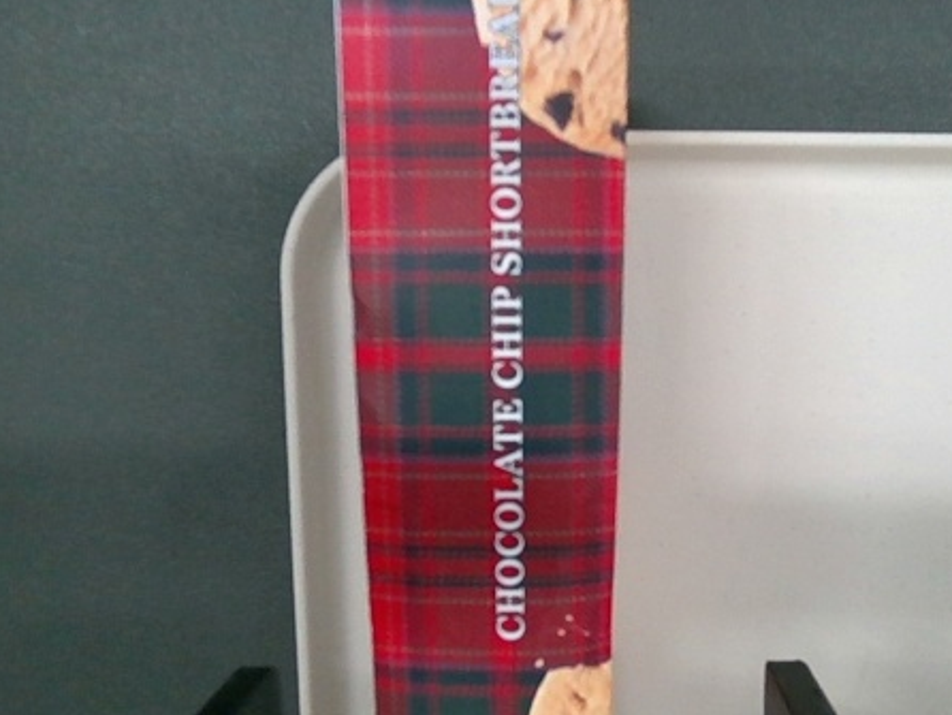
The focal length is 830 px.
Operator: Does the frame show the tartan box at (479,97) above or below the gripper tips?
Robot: Above.
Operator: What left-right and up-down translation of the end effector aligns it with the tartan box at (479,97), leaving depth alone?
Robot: Left by 0.4 centimeters; up by 10.5 centimeters.
